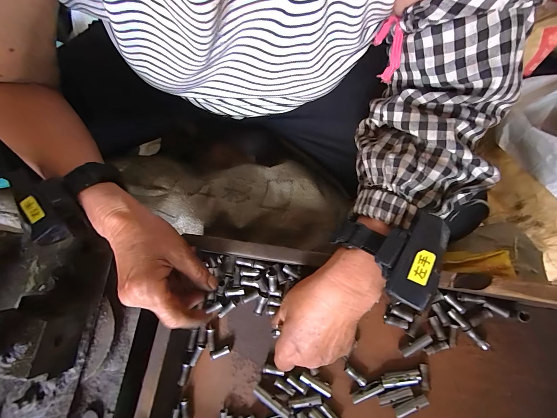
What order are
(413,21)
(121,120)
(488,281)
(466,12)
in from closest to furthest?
(466,12)
(413,21)
(488,281)
(121,120)

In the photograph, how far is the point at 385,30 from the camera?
10.31 inches

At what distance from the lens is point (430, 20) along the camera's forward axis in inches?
8.03

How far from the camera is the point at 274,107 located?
35.7 cm

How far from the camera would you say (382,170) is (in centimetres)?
24.6

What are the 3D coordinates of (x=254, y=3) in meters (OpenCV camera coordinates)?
(-0.020, -0.173, 0.225)

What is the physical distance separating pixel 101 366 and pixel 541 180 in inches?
27.28

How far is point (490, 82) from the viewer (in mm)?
209

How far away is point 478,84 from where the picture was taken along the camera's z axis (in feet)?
0.716

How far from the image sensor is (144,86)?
21.75 inches

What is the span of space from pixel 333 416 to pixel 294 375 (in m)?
0.057

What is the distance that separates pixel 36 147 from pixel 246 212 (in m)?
0.236

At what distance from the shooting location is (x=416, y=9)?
20.8cm

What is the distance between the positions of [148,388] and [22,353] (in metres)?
0.119

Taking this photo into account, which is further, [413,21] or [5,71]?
[5,71]

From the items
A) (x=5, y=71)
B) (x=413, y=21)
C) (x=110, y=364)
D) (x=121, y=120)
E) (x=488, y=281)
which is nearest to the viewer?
(x=413, y=21)

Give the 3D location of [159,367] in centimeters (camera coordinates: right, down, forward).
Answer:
(-12.8, 17.0, 28.8)

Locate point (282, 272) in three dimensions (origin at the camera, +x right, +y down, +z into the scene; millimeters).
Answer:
(4, 79, 331)

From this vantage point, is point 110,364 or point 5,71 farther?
point 110,364

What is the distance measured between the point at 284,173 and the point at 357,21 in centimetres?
19.2

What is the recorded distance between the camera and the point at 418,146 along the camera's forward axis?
24.5 cm

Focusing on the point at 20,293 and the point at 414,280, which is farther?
the point at 20,293

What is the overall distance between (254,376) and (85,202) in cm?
26.8
